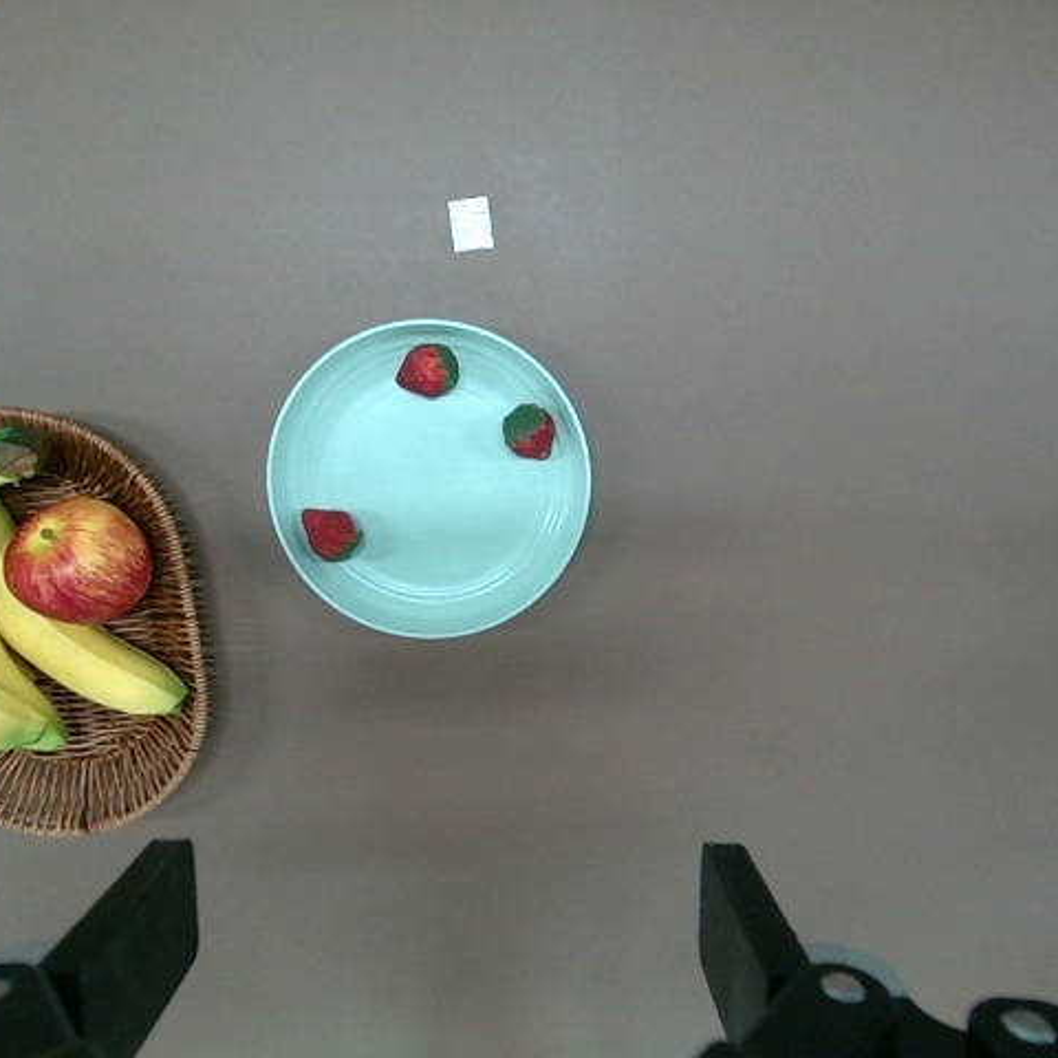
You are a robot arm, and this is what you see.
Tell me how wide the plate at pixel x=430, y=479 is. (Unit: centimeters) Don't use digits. Twenty centimetres.
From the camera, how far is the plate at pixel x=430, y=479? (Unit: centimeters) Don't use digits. Fifty-four centimetres.
